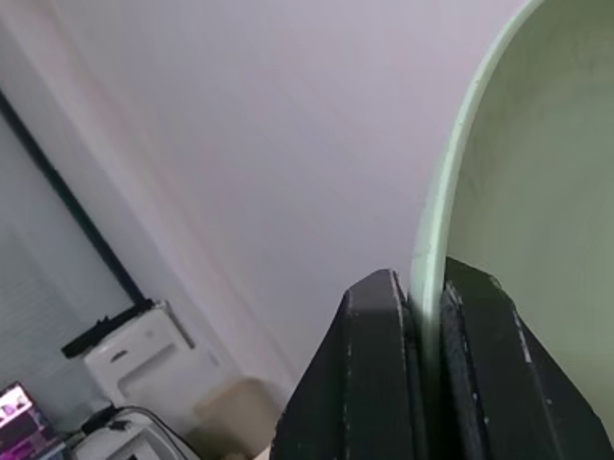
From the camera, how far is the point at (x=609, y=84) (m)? approx. 0.14 m
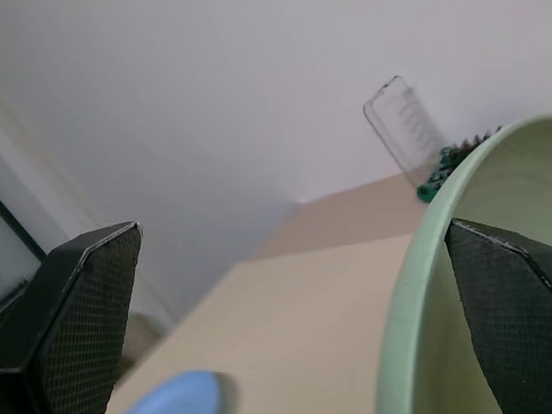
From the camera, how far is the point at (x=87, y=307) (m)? approx. 0.07 m
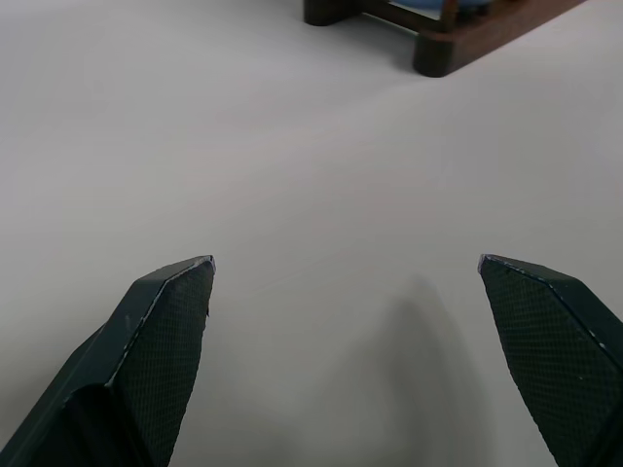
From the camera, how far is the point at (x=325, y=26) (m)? approx. 0.23 m
